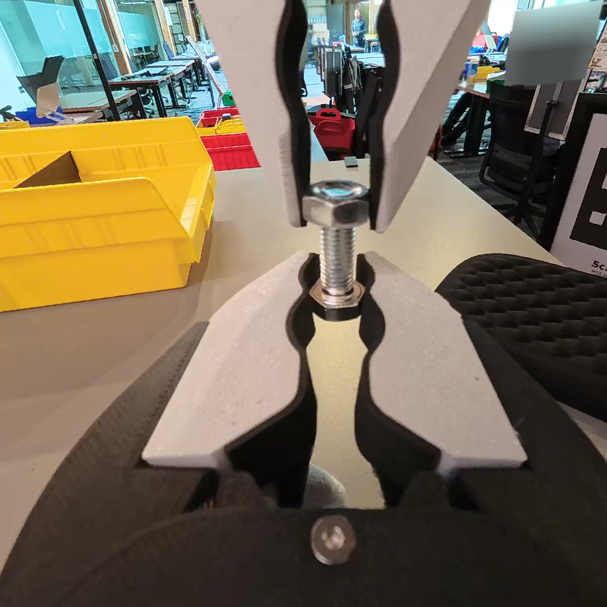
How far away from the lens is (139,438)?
0.230 feet

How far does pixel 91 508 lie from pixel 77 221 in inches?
10.36

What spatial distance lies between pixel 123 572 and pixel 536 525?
0.06 metres

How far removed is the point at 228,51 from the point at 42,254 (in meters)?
0.28

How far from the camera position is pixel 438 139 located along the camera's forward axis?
11.996ft

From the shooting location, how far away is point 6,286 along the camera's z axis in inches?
12.07

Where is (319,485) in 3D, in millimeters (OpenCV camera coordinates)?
(10, 88, 182)

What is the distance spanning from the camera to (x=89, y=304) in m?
0.32

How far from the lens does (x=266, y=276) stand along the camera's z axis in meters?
0.11

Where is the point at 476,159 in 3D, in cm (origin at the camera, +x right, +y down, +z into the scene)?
(200.7, -165.5, 389.8)

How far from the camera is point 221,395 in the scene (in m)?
0.08

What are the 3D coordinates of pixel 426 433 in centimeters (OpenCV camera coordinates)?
(2.3, 2.4, 6.6)

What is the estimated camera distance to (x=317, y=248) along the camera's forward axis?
366 millimetres

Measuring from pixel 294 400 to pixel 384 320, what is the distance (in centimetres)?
3.3

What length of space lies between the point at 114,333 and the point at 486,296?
27.9 centimetres

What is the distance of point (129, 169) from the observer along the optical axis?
442 millimetres

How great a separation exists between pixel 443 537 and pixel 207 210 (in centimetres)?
36.6

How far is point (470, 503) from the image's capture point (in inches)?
2.25
